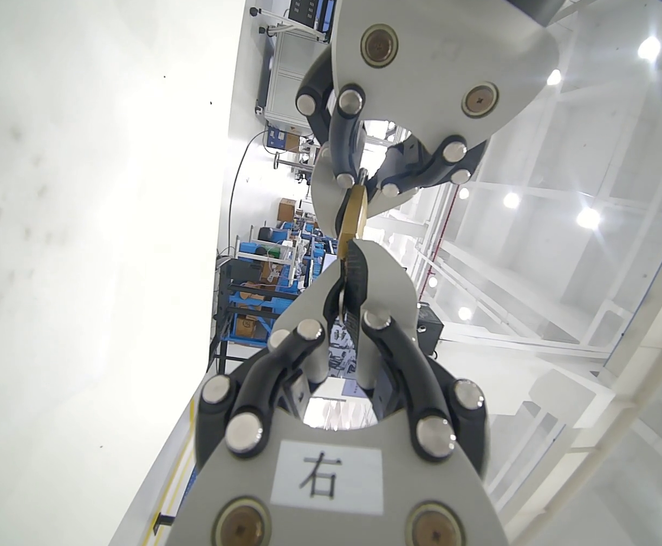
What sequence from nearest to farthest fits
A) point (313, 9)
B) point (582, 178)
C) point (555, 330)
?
1. point (313, 9)
2. point (582, 178)
3. point (555, 330)

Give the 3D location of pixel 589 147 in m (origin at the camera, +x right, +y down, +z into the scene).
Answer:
(4.437, -2.130, 3.923)

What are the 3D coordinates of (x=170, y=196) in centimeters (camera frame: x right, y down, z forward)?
(-20.7, -10.0, 32.3)

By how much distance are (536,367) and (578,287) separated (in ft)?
5.274

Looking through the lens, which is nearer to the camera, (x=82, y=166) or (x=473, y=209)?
(x=82, y=166)

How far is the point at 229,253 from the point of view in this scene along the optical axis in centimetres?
298.6

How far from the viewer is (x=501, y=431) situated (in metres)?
5.516

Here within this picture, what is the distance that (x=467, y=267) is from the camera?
623.6 centimetres

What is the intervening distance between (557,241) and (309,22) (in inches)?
207.03

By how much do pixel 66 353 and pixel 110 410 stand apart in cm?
12.6

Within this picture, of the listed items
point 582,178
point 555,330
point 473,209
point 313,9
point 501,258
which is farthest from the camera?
point 473,209

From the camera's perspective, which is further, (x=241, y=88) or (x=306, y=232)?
(x=306, y=232)

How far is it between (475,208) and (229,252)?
5729 millimetres

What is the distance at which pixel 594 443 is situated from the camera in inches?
173.68

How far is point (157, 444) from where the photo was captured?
44.6 cm

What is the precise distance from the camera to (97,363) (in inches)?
10.18

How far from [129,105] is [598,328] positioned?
20.528ft

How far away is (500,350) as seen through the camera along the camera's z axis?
406.7 centimetres

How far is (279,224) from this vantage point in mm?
6413

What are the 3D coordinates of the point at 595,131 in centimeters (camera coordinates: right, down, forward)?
(446.5, -235.8, 380.0)

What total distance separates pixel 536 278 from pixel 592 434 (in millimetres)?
2957

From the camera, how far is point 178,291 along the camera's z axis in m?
0.410

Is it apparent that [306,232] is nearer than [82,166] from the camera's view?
No
